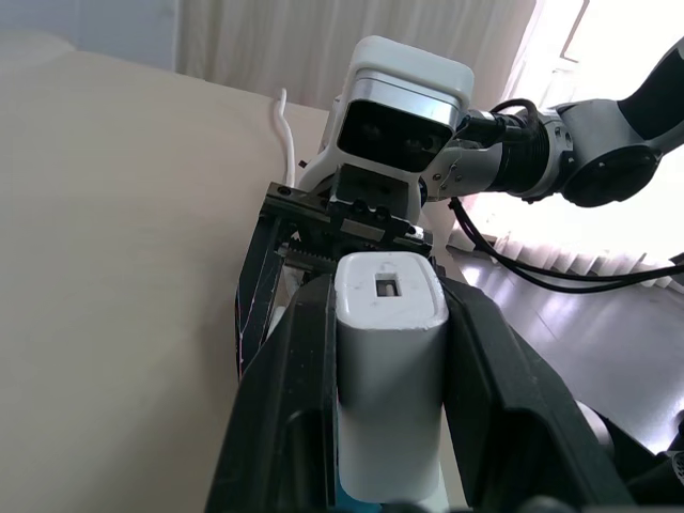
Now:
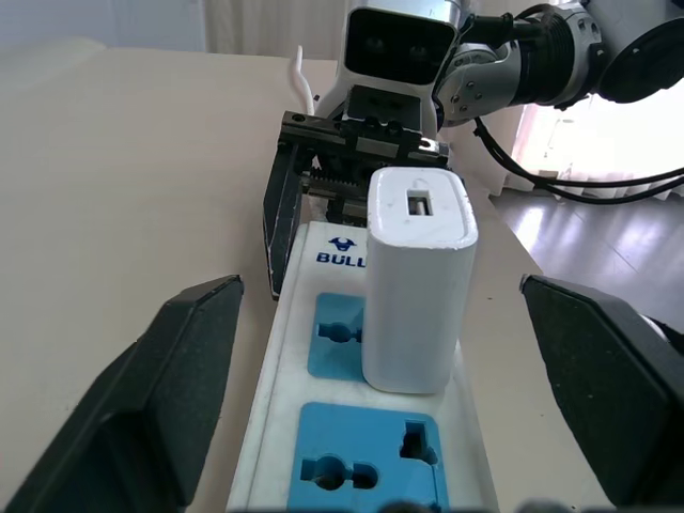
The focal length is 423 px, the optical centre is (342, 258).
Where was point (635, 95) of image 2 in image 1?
[593, 202]
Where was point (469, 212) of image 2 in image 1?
moved
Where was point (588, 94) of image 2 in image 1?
[553, 193]
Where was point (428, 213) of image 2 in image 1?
moved
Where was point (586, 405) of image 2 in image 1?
on the gripper
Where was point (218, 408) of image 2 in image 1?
on the gripper
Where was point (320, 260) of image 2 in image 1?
moved
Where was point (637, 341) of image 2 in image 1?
on the gripper
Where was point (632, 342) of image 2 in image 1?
on the gripper
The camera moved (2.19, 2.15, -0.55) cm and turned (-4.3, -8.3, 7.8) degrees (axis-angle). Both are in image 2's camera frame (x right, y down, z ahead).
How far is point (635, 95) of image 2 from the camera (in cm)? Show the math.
In image 1: (593, 202)
Lens distortion: small
Corrected for the turn = (593, 202) rotated by (4.3, 8.3, -7.8) degrees = (676, 119)
Shift in x = 676 − 635 = 41 px
Pixels from centre = 676 − 342 = 334 px
Depth = (focal length × move right − pixels from centre × move ahead) ÷ shift = (423 × 2.19 − 334 × (-0.55)) ÷ 41 = (926.37 − (-183.7)) ÷ 41 = 1110.07 ÷ 41 = 27.1 cm
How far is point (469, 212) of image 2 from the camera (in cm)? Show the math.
In image 1: it moved, so can't triangulate
Estimated depth ≈ 9.5 cm
